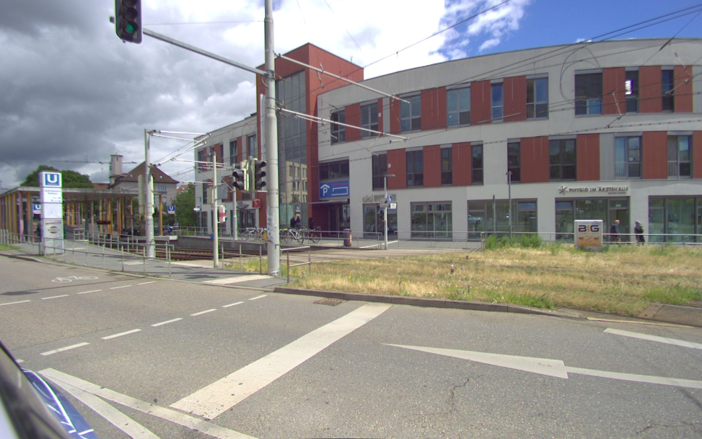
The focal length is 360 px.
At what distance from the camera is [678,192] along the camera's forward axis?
22422 millimetres

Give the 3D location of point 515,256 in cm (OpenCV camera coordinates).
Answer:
(692, 153, 1487)

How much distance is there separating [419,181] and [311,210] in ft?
32.1

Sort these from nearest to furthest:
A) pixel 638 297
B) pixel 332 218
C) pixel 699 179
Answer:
pixel 638 297, pixel 699 179, pixel 332 218

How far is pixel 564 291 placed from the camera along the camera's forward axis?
25.3 feet

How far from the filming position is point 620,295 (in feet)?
23.5

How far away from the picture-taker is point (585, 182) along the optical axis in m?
23.0

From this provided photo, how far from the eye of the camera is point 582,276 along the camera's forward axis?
376 inches

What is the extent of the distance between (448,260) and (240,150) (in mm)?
31843

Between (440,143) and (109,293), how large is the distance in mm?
22227

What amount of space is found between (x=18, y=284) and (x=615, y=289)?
14.5 m

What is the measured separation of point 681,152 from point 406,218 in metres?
17.3

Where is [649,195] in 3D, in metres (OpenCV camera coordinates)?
(18.82, -1.37, 22.56)

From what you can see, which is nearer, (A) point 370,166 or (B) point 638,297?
(B) point 638,297

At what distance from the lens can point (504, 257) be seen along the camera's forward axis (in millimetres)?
14946

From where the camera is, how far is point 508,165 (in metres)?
24.3

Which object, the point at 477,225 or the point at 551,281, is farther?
the point at 477,225

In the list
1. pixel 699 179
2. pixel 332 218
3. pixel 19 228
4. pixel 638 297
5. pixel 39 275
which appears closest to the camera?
pixel 638 297

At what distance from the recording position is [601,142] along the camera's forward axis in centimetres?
2288

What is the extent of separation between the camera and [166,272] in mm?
11882

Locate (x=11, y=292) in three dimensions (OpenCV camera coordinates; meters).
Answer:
(-7.87, 1.69, 8.59)

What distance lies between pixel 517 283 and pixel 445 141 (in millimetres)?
18345

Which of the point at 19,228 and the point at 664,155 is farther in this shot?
the point at 19,228
